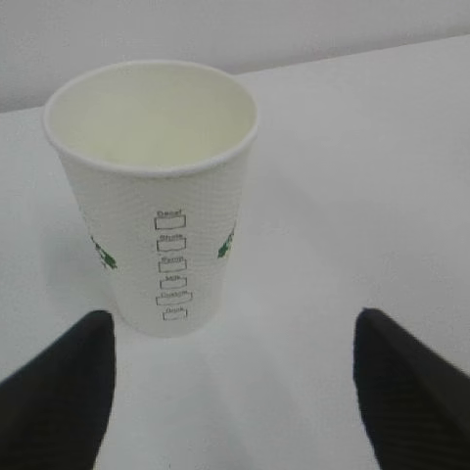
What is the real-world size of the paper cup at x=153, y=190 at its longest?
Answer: 11.9 centimetres
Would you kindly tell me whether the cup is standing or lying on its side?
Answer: The cup is standing upright.
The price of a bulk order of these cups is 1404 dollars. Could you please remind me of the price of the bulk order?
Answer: The bulk order is priced at 1404 dollars.
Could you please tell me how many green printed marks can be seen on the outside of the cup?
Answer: Two green marks.
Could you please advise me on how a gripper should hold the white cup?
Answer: Please grip it gently around its sides so that the thin wall isn't crushed.
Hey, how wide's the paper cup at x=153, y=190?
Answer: 7.4 centimetres
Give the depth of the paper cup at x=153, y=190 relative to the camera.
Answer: 17.1 centimetres
